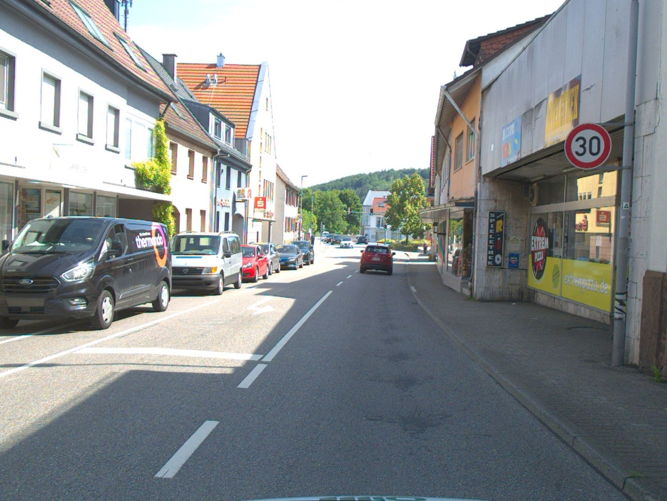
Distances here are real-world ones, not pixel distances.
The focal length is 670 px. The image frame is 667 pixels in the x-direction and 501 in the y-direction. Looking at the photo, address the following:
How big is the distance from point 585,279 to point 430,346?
20.3 feet

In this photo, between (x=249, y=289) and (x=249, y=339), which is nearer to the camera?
(x=249, y=339)

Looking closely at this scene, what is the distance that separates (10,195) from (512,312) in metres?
13.0

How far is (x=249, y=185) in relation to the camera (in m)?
46.3

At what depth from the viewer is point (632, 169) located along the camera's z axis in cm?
924

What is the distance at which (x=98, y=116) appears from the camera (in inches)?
845

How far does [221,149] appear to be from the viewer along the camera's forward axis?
119 ft

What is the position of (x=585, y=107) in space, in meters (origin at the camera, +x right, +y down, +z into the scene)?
(4.16, -2.25, 11.09)

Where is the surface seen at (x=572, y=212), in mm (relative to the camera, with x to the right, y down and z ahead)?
(6021, -915, 16925)

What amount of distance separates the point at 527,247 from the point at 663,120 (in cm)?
1213

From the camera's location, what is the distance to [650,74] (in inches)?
355

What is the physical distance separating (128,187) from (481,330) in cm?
1309

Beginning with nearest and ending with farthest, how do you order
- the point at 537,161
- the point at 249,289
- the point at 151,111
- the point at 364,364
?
the point at 364,364 → the point at 537,161 → the point at 249,289 → the point at 151,111

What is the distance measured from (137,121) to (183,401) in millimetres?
20802

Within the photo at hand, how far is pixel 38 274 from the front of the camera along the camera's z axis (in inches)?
463

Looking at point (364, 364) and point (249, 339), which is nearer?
point (364, 364)

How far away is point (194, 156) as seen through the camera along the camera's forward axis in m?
32.8

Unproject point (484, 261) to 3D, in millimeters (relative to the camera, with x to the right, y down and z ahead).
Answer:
(4597, 327, 20507)

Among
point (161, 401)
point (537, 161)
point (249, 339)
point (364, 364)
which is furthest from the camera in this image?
point (537, 161)

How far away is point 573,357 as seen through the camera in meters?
9.49

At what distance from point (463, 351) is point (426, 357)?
106cm

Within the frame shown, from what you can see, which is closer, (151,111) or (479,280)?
(479,280)

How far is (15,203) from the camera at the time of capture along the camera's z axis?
17433 millimetres
